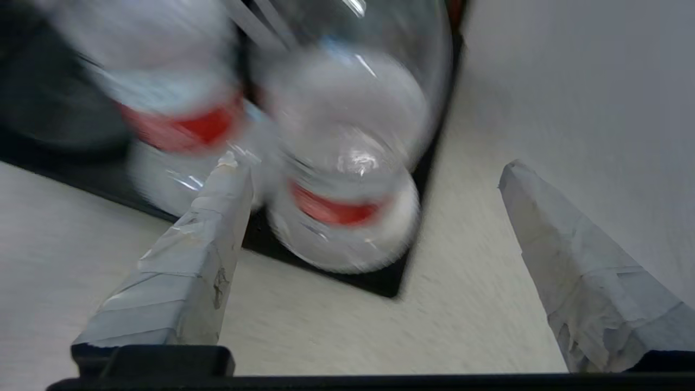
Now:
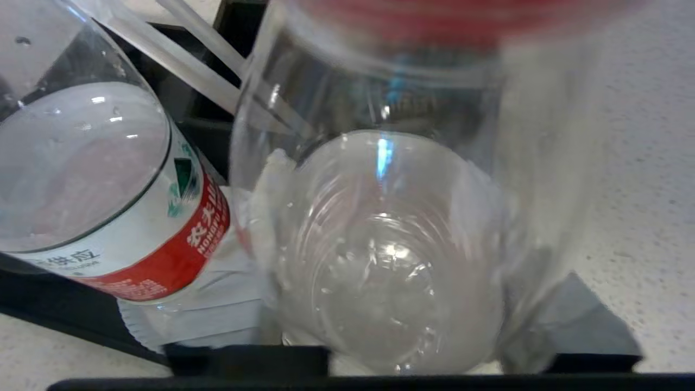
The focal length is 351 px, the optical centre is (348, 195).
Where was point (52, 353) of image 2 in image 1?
[87, 204]
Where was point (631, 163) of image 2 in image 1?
[546, 132]
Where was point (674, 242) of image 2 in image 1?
[564, 189]
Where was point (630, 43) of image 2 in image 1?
[560, 47]
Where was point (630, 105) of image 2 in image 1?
[552, 91]
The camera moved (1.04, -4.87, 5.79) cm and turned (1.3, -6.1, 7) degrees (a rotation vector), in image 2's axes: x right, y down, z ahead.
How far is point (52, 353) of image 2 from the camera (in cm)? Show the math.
Same point in image 1: (87, 204)
Lens distortion: small
With the camera's turn undone = (87, 204) rotated by (-1.3, 6.1, -7) degrees = (144, 239)
Shift in y = 239 - 353 = -114 px
Pixels from centre = 239 - 195 = 44 px
Depth = (focal length · move down - pixels from centre · move ahead) / shift = (351 · (-4.87) - 44 · 5.79) / (-114) = (-1709.37 - 254.76) / (-114) = -1964.13 / (-114) = 17.2 cm
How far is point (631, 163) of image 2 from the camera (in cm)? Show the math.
Same point in image 1: (546, 132)
Lens distortion: small
With the camera's turn undone = (546, 132) rotated by (-1.3, 6.1, -7) degrees = (588, 109)
Shift in y = 109 - 163 = -54 px
Pixels from centre = 109 - 195 = -86 px
Depth = (focal length · move down - pixels from centre · move ahead) / shift = (351 · (-4.87) - (-86) · 5.79) / (-54) = (-1709.37 - (-497.94)) / (-54) = -1211.43 / (-54) = 22.4 cm
